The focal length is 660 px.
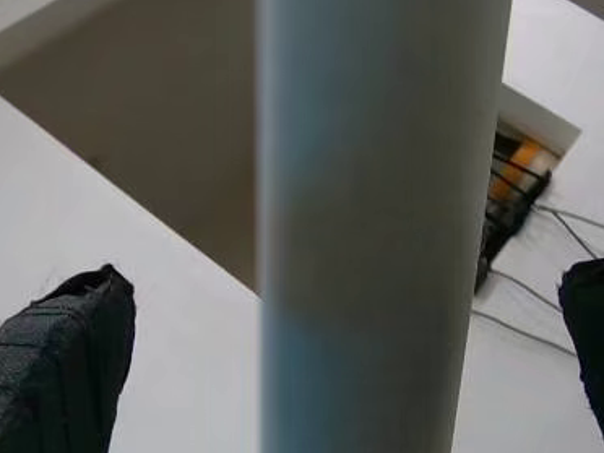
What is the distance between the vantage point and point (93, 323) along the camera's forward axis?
85 millimetres

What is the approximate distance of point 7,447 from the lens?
0.06m

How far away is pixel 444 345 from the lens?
10.0cm

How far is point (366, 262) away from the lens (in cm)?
9.0

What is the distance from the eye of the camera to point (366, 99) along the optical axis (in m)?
0.08

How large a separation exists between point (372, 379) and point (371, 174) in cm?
3.1

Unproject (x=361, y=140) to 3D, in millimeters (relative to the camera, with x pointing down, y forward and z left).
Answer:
(-11, 84, -8)

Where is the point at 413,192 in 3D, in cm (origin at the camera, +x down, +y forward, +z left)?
(-0.5, 8.8, -1.5)

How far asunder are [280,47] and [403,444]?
0.204ft

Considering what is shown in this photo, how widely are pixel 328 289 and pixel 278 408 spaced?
2.5 cm

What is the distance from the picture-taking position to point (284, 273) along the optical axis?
0.10 meters

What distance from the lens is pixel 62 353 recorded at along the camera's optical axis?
77 mm

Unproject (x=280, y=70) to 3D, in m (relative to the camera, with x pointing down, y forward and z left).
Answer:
(-0.020, 0.085, 0.003)

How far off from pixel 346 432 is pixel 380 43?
0.188 feet

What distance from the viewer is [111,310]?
0.09 metres

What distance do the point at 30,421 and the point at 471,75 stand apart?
0.215ft

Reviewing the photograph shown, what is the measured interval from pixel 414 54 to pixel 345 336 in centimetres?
4.0

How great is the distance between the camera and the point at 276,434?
108 millimetres
